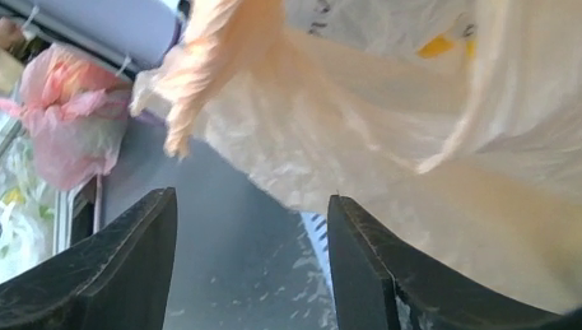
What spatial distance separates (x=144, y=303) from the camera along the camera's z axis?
0.108 m

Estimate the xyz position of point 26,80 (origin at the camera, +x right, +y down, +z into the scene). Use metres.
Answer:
(-0.428, -0.135, 0.855)

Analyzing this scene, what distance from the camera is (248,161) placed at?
0.197 metres

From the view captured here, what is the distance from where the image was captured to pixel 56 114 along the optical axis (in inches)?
30.82

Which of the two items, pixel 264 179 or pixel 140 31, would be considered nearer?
pixel 264 179

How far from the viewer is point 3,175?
1.096m

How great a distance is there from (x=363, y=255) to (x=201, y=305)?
1.540 ft

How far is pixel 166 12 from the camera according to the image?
77.8 centimetres

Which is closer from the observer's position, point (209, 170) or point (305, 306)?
point (305, 306)

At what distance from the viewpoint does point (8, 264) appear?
1.012m

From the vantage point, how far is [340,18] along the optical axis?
0.170 meters

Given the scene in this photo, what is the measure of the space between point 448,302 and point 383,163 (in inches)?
4.36

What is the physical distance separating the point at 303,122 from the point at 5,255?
3.396 ft

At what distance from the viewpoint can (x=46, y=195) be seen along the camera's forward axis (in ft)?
3.393

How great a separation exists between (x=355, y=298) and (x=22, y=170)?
1122 mm

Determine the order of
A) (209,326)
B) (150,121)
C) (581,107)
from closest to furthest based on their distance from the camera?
(581,107)
(209,326)
(150,121)

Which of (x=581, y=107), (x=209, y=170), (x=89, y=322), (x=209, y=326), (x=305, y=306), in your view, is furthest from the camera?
(x=209, y=170)

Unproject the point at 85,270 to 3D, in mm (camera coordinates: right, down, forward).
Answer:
(-35, 18, 91)

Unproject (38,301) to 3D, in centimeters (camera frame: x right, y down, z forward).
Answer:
(-3.6, 1.9, 7.7)

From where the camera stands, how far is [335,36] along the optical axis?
17.3 centimetres

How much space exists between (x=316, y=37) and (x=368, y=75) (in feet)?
0.067

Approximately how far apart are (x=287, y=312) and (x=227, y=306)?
81 millimetres

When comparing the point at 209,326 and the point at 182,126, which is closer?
the point at 182,126
